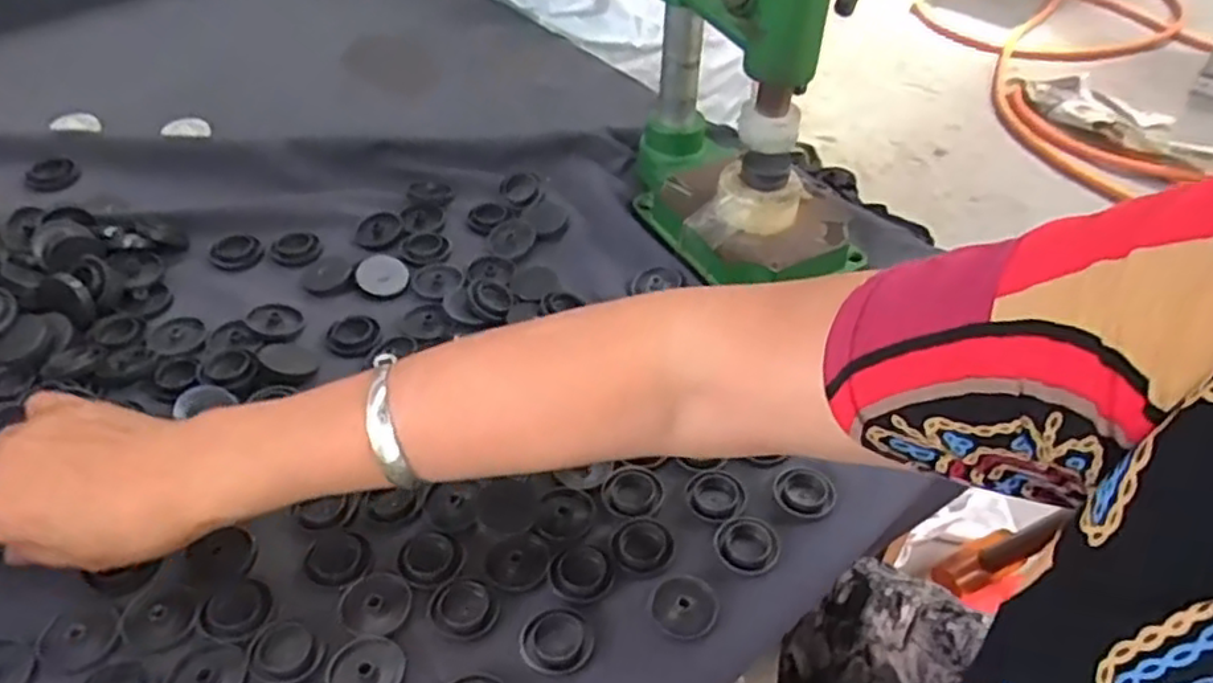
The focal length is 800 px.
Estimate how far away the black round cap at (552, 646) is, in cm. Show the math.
Edges: (520, 642), (594, 642)
Actual size ≈ 3.5 cm
Apparent size = 594 - 520 = 74 px
Depth = focal length × actual size / apparent size = 800 × 3.5 / 74 = 37.8 cm
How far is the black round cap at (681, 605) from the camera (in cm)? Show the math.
Edges: (651, 609), (719, 609)
Actual size ≈ 3.4 cm
Apparent size = 719 - 651 = 68 px
Depth = focal length × actual size / apparent size = 800 × 3.4 / 68 = 40.0 cm
